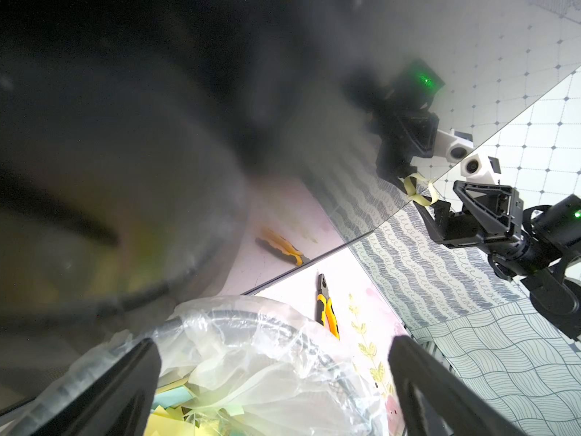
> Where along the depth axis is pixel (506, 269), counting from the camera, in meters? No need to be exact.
approx. 0.40 m
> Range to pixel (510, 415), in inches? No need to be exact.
approx. 26 in
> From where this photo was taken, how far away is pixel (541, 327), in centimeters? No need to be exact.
approx. 59 cm
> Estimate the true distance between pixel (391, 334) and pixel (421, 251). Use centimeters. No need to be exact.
approx. 22 cm
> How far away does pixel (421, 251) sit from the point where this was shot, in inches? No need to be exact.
approx. 28 in
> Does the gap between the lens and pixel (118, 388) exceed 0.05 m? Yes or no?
yes
